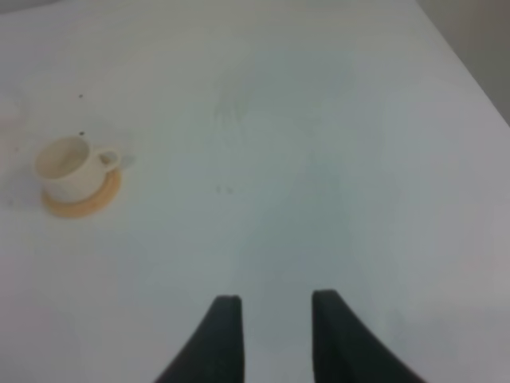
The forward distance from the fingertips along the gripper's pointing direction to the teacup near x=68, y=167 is 35.2 cm.
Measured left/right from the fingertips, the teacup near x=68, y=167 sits 17.4 cm to the left.
